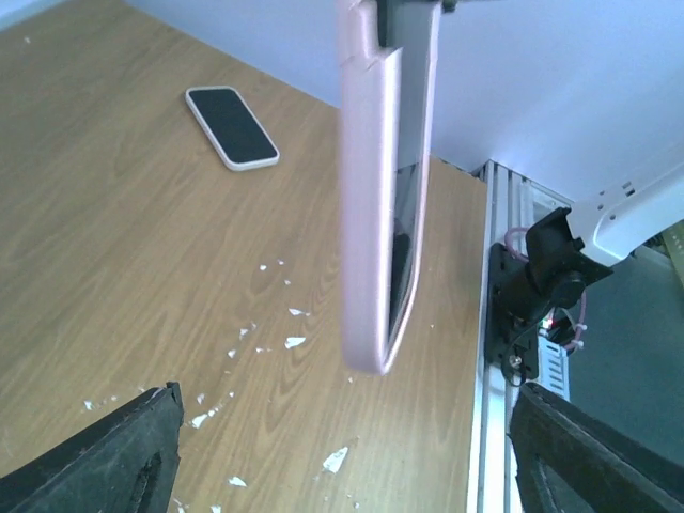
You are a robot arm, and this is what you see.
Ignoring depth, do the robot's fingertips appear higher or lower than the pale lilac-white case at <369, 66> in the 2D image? In the 2D image, the robot's fingertips appear lower than the pale lilac-white case at <369, 66>.
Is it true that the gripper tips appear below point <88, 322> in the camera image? Yes.
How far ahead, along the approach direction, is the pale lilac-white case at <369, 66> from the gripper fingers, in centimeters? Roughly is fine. 2 cm in the pointing direction.
